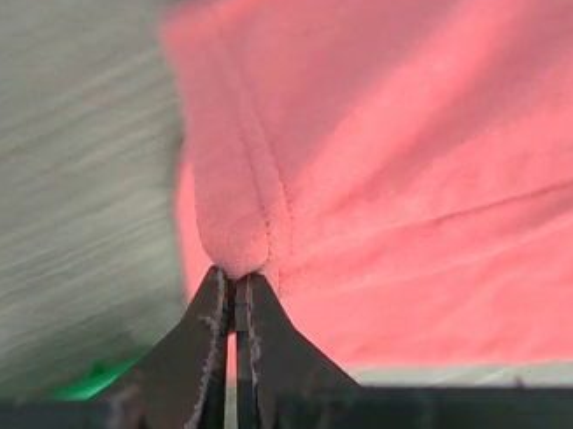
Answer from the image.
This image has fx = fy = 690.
Question: dist point x=510, y=323 to point x=377, y=18? Measure in cm. Roughly is fine. Say it as you would aloud.
Answer: nineteen centimetres

Question: Where along the depth axis is the cloth located at x=514, y=104, counting from the camera? Measure in cm. Roughly is fine. Say it as you would aloud.
Answer: thirty-five centimetres

Question: In this image, which is closer: point x=258, y=323 or point x=510, y=323?
Answer: point x=258, y=323

Question: Is point x=377, y=18 out past 60 centimetres from the camera? Write 1 for yes and 0 for no.
Answer: 0

Question: If you stretched a string from point x=142, y=76 straight to the cloth located at x=514, y=104, how long would it be? Measure in cm. Roughly is fine. Say it as you would aloud.
Answer: twenty centimetres

Question: Point x=55, y=239 is how far from the camera? Measure in cm. Roughly is fine. Say it as you would aloud.
Answer: thirty-nine centimetres

Question: Depth reading at point x=458, y=67? Measure in cm. Roughly is fine. Say it as you would aloud.
Answer: thirty-five centimetres

Question: Along the viewing direction, how far away is point x=114, y=265? Measure in cm. Roughly is fine. Say it as you would aloud.
Answer: thirty-nine centimetres

